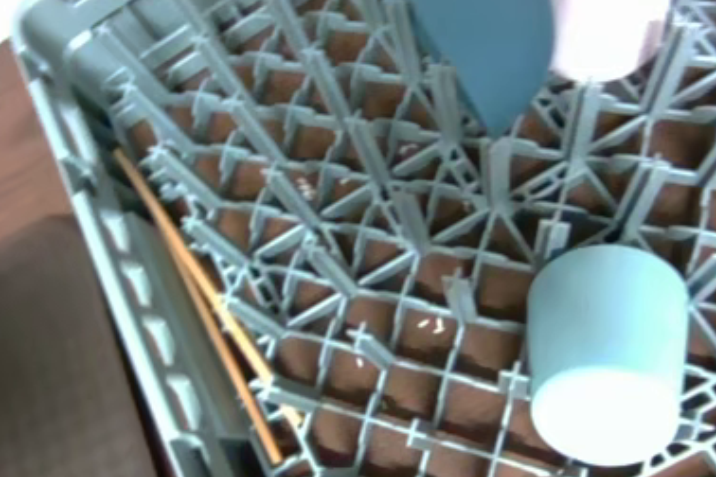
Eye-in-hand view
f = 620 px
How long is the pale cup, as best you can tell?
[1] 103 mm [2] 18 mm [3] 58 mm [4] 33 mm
1
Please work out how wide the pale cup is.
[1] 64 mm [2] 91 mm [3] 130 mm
1
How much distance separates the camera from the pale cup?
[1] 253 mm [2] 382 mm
1
